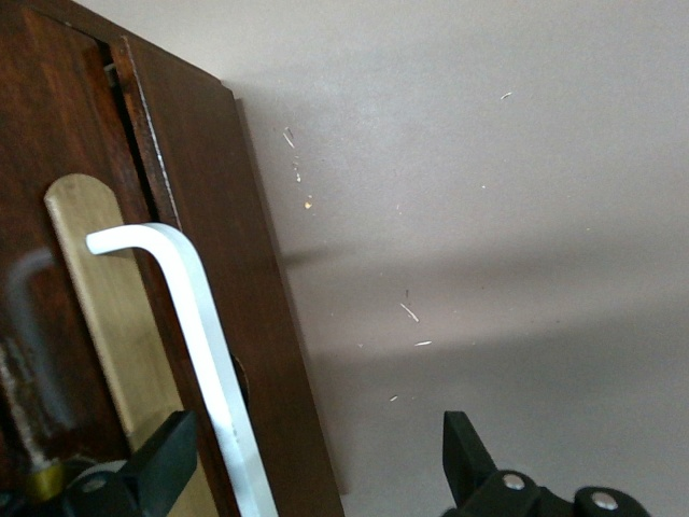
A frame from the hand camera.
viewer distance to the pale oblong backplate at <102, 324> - 5.3 inches
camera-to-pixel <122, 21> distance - 11.2 inches
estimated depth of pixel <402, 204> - 10.7 inches
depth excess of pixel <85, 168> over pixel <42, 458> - 1.4 inches
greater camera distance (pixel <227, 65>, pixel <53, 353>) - pixel <227, 65>
